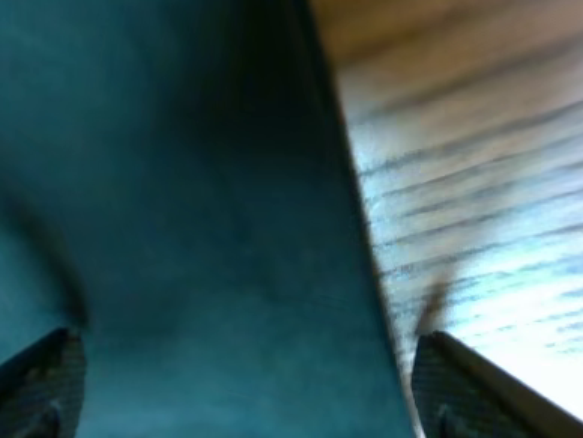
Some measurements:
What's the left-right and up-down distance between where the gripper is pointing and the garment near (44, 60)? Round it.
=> 3 centimetres to the left, 6 centimetres up
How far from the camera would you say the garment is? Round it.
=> Approx. 7 centimetres
